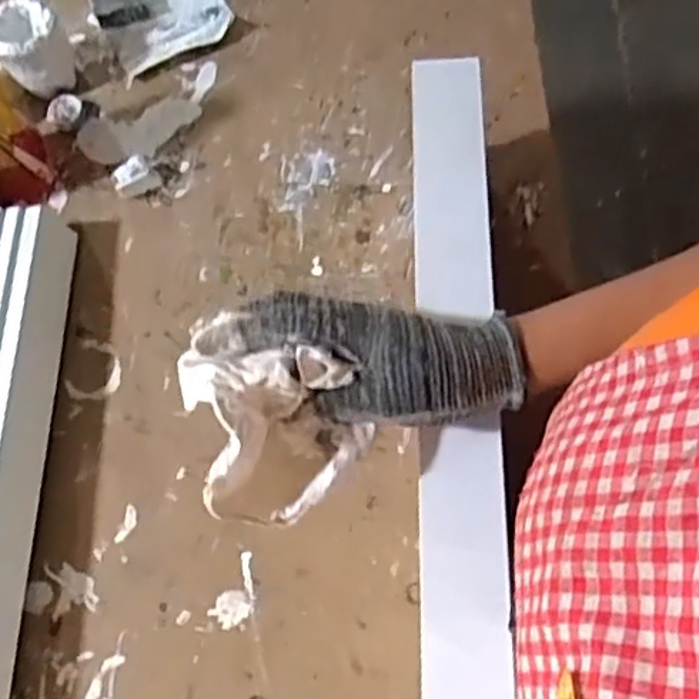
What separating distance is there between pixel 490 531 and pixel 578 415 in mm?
186

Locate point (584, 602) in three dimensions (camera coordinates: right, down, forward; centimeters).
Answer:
(7.4, 8.0, 25.4)

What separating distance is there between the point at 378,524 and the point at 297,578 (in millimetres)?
72

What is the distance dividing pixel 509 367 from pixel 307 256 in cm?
31.5

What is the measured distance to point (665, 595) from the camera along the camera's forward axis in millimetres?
234

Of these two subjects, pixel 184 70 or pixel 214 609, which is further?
pixel 184 70

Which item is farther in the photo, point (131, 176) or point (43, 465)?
point (131, 176)

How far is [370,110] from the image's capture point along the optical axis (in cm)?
76.9

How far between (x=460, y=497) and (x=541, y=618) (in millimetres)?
203

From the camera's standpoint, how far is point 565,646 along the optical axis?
25.4 cm

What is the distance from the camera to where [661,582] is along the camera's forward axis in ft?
0.774

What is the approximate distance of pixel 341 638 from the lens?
1.892 feet

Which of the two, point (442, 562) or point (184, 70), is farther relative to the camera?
point (184, 70)

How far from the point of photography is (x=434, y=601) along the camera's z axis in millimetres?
461

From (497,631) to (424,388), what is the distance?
145 millimetres

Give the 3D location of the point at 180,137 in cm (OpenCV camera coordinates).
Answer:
(-16.0, -20.1, 77.2)

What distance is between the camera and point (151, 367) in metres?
0.680

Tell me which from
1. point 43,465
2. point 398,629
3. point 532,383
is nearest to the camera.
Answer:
point 532,383

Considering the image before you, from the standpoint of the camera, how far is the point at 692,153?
184.9 centimetres

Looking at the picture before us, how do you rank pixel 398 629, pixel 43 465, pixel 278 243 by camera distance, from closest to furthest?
pixel 398 629 < pixel 43 465 < pixel 278 243

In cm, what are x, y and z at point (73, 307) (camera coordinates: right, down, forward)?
(-23.8, -3.6, 70.4)

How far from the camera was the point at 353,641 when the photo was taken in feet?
1.887

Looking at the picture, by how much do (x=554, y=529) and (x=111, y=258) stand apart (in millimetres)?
554
